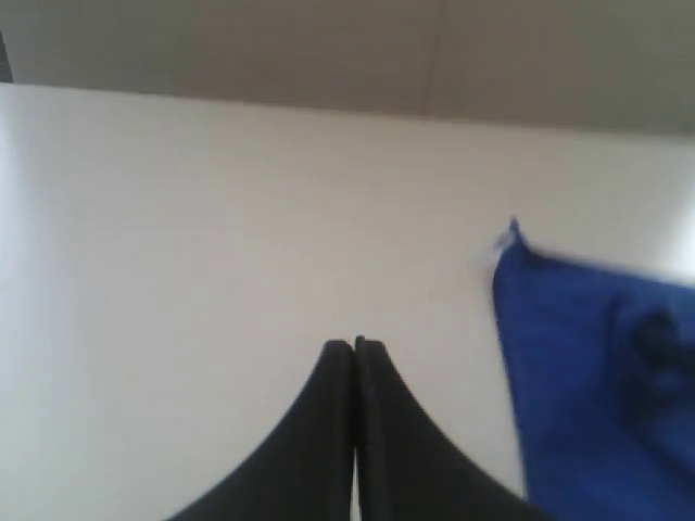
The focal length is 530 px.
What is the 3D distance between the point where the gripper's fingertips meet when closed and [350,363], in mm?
18

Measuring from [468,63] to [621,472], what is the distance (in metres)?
0.55

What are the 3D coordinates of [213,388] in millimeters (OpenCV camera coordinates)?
(-83, 95, 336)

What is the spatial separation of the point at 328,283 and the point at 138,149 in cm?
29.1

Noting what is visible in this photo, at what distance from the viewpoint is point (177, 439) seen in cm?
30.2

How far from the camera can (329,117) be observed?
30.53 inches

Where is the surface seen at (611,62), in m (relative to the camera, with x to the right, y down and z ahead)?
(0.368, -0.241, 0.747)

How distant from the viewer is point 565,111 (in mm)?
789

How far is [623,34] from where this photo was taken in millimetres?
722

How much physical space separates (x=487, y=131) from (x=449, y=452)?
0.79m

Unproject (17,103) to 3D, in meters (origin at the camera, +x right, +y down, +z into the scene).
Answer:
(-0.385, -0.156, 0.635)

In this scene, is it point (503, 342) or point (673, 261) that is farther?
point (673, 261)

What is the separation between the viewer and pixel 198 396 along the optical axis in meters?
0.33

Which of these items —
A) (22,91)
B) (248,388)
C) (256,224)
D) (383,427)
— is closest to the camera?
(383,427)

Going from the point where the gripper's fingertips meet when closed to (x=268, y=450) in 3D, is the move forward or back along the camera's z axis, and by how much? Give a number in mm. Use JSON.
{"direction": "back", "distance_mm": 44}

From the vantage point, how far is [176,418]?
0.31m

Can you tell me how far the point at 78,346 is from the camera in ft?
1.13

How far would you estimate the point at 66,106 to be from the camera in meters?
0.65

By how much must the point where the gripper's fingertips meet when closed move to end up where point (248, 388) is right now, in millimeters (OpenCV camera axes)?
(-64, 65, 222)

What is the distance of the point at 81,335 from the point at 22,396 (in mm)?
53

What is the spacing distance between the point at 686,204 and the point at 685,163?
0.16m

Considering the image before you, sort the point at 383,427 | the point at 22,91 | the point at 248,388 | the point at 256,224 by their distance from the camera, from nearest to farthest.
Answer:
the point at 383,427
the point at 248,388
the point at 256,224
the point at 22,91

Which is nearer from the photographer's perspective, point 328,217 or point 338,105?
point 328,217

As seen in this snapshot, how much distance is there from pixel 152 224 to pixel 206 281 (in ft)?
0.30

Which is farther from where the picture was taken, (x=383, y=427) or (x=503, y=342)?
(x=503, y=342)

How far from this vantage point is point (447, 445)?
7.5cm

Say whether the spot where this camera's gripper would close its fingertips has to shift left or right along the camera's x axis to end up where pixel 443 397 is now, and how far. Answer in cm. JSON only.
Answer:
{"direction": "right", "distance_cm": 6.4}
